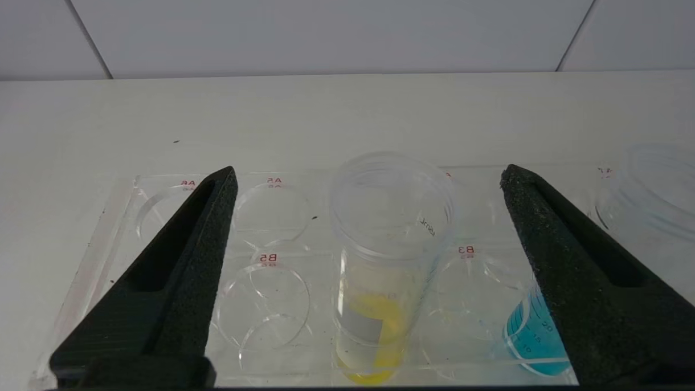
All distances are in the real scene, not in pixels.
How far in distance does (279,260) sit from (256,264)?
1.4 cm

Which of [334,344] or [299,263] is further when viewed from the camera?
[299,263]

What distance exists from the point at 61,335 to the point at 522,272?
0.832ft

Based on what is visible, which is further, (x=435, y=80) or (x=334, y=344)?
(x=435, y=80)

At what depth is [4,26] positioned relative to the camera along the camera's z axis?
272 millimetres

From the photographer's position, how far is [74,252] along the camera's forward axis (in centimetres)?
21.8

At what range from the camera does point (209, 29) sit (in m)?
0.289

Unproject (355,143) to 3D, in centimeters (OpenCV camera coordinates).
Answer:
(0.6, -4.0, 28.2)

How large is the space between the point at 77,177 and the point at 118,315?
239 millimetres

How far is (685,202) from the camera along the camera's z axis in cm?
25.9

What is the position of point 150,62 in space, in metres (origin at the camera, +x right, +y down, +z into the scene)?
(-0.168, -0.114, 0.307)

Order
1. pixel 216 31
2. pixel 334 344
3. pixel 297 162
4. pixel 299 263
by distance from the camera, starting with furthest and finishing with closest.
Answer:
pixel 216 31 > pixel 297 162 > pixel 299 263 > pixel 334 344

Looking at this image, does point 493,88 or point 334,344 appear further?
point 493,88

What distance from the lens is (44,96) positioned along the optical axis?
0.301 m

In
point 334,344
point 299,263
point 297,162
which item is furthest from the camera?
point 297,162

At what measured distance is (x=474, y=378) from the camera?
0.181 metres

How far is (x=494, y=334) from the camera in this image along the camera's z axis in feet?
0.634

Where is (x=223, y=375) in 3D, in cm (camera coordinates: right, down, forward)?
(-6.0, 8.6, 17.6)

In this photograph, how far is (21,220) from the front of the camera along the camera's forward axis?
0.229 meters

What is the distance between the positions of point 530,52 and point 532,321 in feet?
0.889

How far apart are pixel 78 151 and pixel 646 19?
476 millimetres

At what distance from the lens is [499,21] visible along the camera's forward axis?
0.306 metres

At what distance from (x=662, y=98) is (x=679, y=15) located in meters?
0.069
